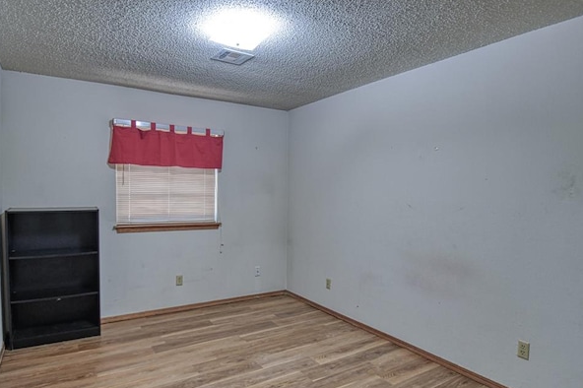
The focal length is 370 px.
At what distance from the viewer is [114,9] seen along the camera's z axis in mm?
2072

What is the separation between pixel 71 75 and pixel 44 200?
1.17 meters

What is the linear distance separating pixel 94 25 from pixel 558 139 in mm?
2913

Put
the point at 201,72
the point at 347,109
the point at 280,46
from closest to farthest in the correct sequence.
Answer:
1. the point at 280,46
2. the point at 201,72
3. the point at 347,109

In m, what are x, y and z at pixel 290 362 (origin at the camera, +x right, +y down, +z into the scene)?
(-0.01, 1.32, 2.88)

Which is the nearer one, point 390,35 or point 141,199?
point 390,35

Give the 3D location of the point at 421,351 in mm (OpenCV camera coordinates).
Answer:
(1075, 1294, 3033)

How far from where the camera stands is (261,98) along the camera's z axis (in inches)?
164

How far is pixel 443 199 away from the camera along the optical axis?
287 cm

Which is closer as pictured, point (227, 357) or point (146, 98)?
point (227, 357)

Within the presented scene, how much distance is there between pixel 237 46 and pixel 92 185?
6.89ft

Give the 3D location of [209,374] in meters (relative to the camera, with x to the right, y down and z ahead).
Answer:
(-0.59, 1.31, 2.67)

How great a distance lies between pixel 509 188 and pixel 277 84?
2.19m

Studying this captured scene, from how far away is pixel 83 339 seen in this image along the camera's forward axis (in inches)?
128

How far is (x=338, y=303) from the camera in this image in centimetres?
395

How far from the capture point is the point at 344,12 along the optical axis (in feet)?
6.80

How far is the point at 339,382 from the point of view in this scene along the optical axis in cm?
259

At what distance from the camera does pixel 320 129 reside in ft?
13.8

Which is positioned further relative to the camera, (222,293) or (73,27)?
(222,293)

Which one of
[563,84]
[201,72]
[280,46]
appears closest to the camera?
[563,84]

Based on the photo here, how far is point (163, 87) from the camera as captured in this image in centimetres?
372

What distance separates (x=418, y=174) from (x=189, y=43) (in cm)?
204

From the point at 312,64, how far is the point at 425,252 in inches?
70.2
